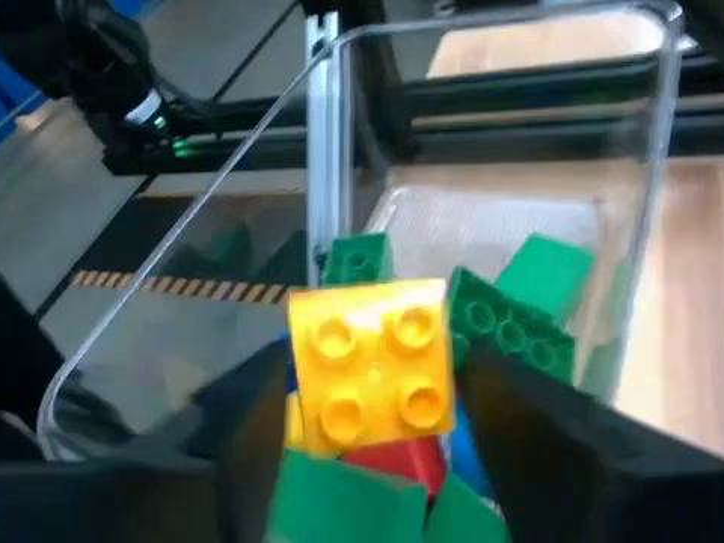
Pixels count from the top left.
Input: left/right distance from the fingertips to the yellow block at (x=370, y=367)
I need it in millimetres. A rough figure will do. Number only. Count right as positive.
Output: -3
